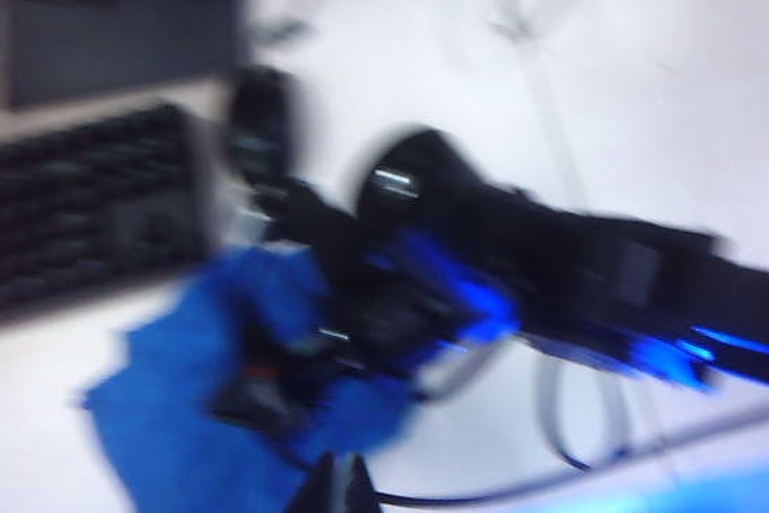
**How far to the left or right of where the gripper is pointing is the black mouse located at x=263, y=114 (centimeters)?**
Roughly 10.3 cm left for the black mouse located at x=263, y=114.

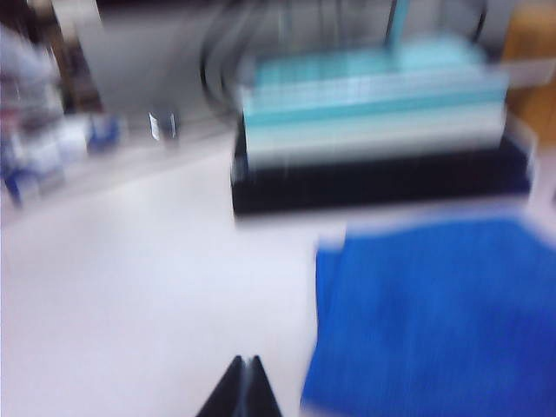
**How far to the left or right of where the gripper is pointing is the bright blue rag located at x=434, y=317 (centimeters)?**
Roughly 10.7 cm right for the bright blue rag located at x=434, y=317.

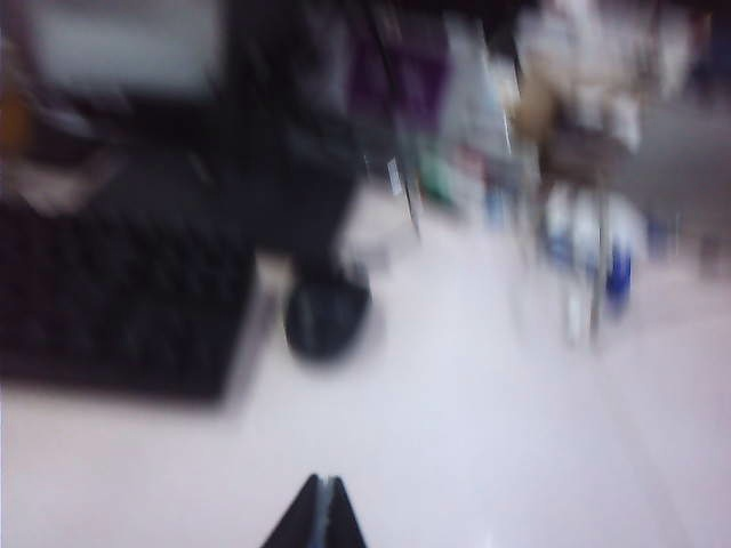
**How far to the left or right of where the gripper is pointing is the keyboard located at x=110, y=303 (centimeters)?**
Roughly 15.3 cm left for the keyboard located at x=110, y=303.

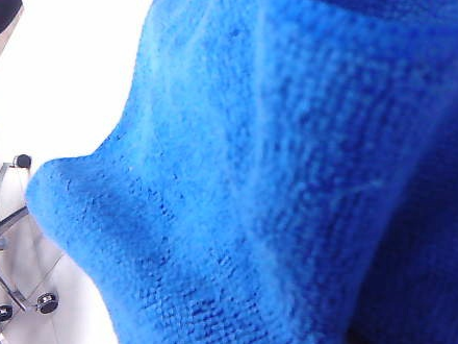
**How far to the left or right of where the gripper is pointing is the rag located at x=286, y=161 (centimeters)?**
Roughly 2.5 cm right for the rag located at x=286, y=161.

